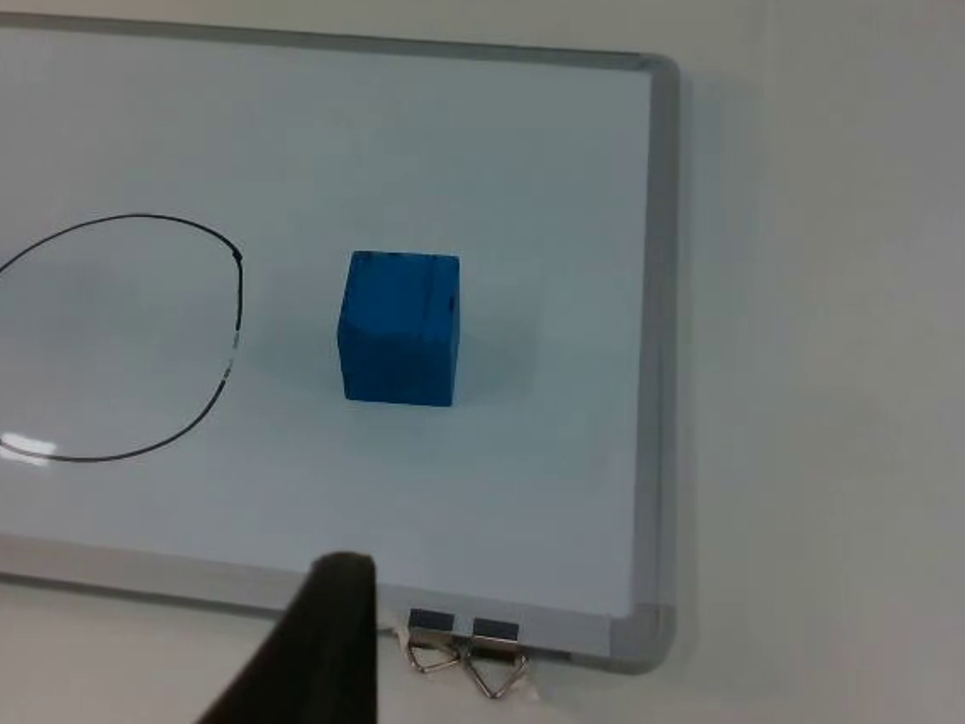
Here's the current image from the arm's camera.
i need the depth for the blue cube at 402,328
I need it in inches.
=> 16.9 in.
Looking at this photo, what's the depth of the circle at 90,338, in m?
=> 0.500 m.
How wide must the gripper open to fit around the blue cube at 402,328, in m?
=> 0.050 m.
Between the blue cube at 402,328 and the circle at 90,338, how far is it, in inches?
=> 6.6 in.
